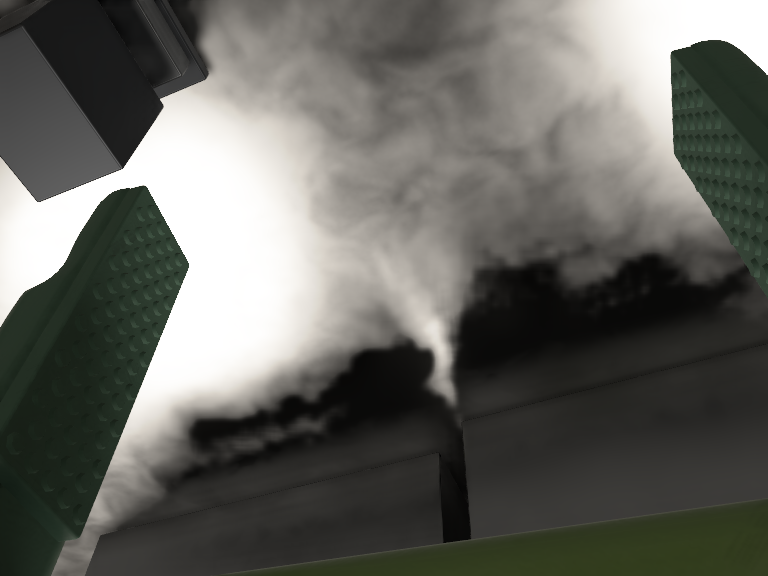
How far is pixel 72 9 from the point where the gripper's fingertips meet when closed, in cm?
40.4

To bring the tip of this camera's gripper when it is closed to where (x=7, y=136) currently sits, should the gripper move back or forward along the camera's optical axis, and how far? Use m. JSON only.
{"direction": "forward", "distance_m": 0.301}

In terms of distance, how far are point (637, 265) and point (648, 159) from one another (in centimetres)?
11.0

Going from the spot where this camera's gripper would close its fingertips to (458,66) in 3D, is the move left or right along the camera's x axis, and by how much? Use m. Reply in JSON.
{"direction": "right", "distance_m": 0.054}

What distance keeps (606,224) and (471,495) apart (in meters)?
0.30

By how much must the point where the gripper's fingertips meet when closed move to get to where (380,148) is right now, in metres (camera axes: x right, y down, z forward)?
(-0.007, -0.093, 0.448)

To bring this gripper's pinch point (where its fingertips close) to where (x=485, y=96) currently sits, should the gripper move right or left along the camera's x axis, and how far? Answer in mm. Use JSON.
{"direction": "right", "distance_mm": 77}

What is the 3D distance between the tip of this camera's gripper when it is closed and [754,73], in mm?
64

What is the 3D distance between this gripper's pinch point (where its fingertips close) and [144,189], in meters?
0.05

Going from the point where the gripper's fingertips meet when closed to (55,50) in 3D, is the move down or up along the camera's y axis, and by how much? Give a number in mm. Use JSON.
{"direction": "up", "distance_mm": 119}

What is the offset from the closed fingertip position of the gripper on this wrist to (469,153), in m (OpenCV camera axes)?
(0.068, -0.089, 0.449)

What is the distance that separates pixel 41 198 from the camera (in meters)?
0.47

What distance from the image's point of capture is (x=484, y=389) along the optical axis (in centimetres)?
76.2

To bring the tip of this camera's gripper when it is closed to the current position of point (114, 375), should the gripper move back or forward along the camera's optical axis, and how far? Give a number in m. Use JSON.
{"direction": "back", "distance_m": 0.022}

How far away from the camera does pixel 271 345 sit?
0.73 m

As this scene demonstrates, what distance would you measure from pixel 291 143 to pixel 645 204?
1.018ft

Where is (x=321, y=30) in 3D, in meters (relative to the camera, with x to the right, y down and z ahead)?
(-0.047, -0.194, 0.534)

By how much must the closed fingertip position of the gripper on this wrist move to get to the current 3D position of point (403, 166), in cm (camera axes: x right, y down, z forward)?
(1.3, -7.9, 45.8)

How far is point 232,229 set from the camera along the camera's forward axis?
2.115 ft

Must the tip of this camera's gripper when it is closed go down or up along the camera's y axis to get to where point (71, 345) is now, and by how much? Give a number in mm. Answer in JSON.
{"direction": "down", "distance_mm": 33}
